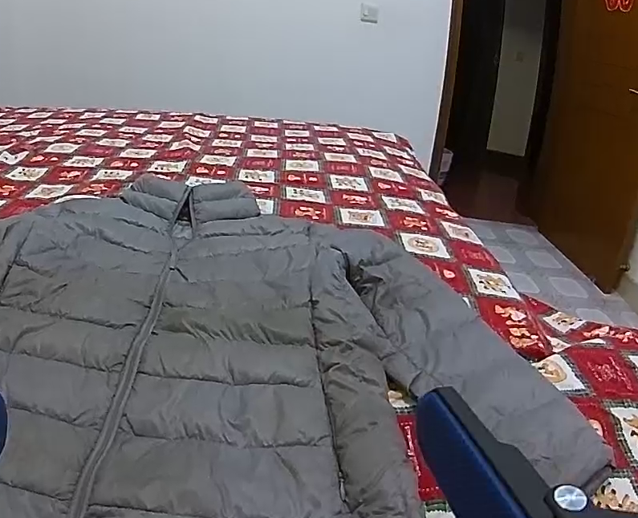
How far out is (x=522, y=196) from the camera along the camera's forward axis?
3.41 meters

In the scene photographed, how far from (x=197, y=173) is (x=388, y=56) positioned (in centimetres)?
173.9

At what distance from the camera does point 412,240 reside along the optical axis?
30.93 inches

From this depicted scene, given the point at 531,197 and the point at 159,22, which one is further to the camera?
the point at 531,197

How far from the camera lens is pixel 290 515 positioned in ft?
0.98

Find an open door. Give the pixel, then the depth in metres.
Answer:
[614, 78], 2.058 metres

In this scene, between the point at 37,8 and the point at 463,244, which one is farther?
the point at 37,8

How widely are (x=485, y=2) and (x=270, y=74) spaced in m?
2.46

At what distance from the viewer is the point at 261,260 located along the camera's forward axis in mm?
599

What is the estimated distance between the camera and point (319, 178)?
1037 mm

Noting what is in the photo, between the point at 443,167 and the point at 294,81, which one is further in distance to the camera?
the point at 443,167

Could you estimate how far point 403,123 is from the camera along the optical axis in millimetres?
2512

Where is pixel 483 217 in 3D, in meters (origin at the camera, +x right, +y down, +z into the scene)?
(1.031, -0.245, 2.941)

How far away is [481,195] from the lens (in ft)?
11.18

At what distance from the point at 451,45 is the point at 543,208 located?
3.762 ft

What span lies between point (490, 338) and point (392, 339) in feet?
0.38

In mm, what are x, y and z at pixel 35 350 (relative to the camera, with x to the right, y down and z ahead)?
(-251, 86, 385)

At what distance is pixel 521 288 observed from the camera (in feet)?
6.91
